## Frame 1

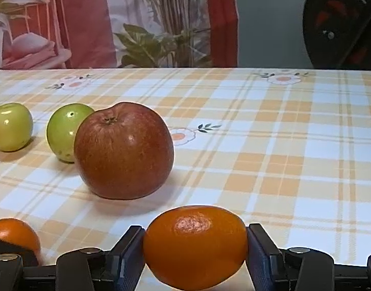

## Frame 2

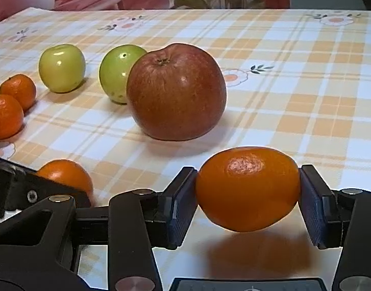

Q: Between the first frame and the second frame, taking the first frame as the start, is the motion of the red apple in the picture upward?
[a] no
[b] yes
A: b
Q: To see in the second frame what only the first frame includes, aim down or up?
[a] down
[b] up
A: b
